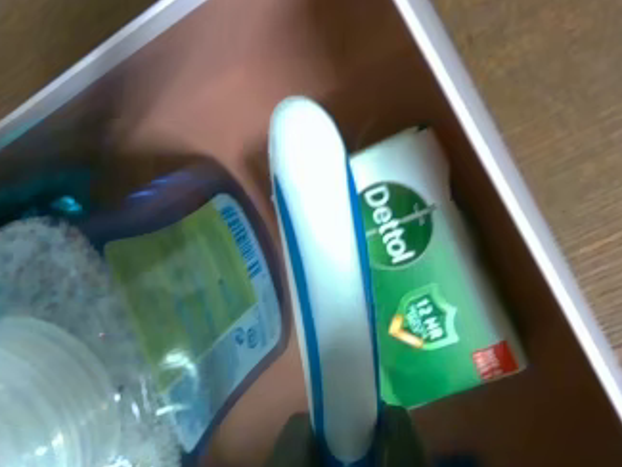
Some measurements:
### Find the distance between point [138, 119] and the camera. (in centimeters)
23.2 centimeters, roughly.

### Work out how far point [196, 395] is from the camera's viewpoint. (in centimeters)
It's about 17.0 centimeters away.

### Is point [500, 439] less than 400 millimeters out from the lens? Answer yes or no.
yes

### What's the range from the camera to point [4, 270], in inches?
It's about 6.1 inches away.

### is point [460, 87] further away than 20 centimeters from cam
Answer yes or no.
no

